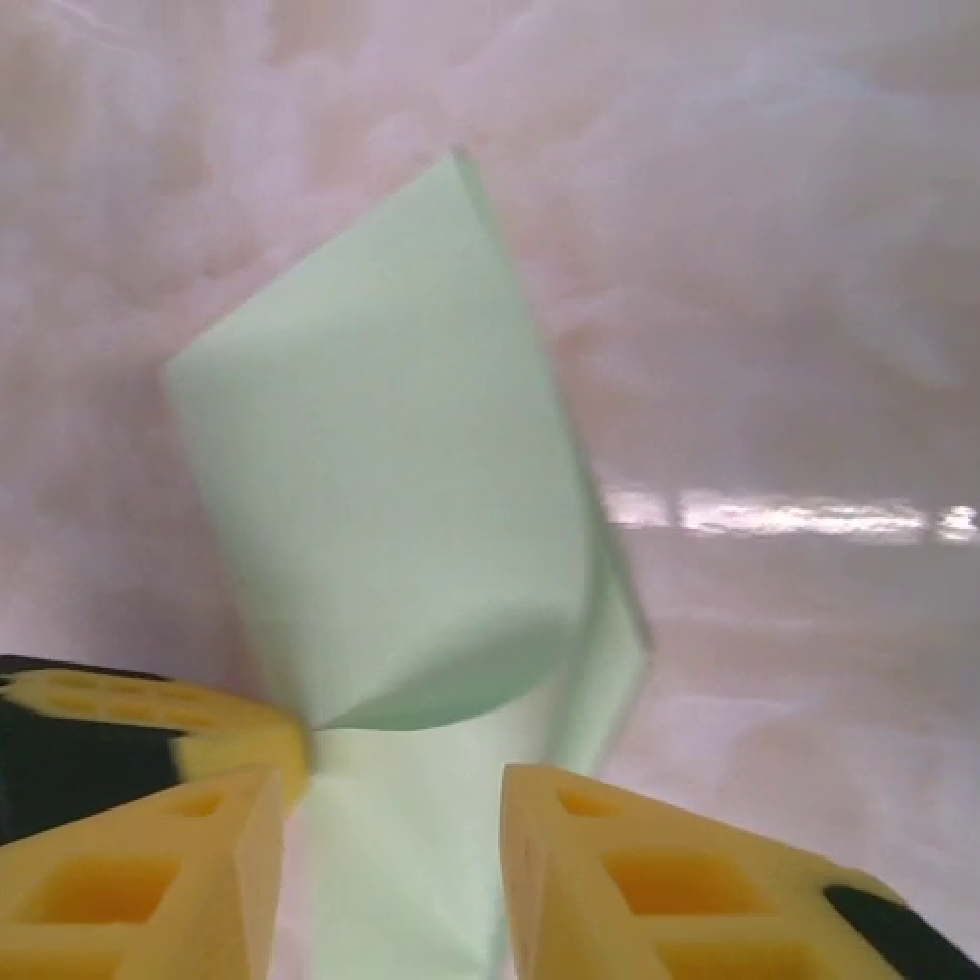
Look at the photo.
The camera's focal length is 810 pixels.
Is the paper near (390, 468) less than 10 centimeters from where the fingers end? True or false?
True
